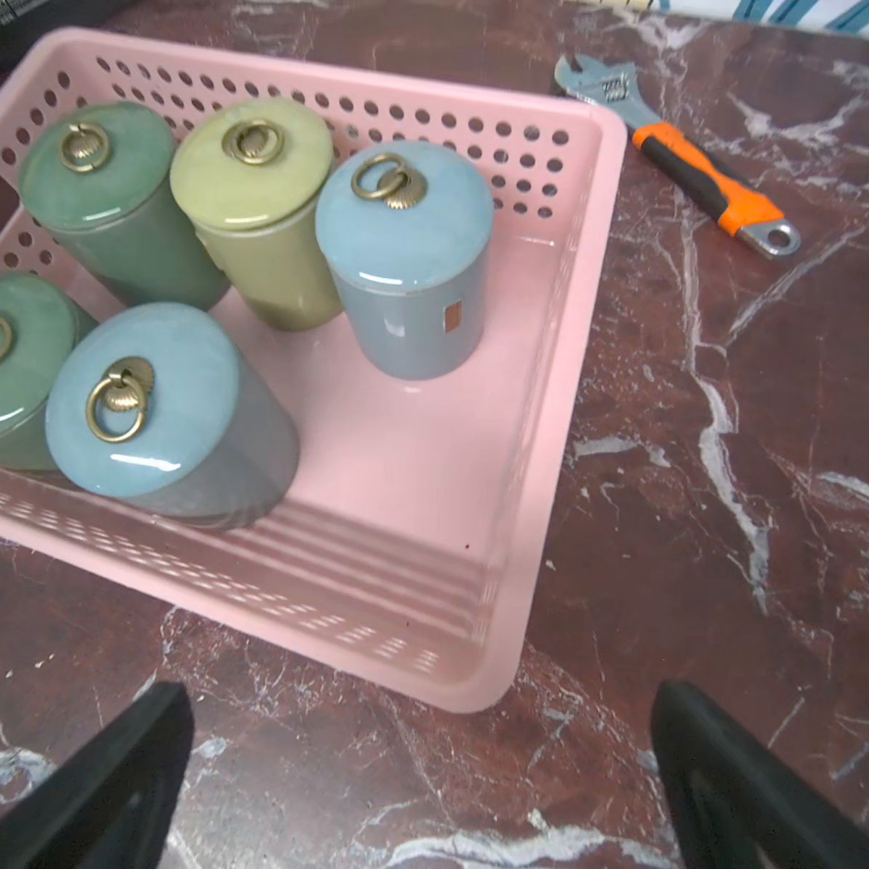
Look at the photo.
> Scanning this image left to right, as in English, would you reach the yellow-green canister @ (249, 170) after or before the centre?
before
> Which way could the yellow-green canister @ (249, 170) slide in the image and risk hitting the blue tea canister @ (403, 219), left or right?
right
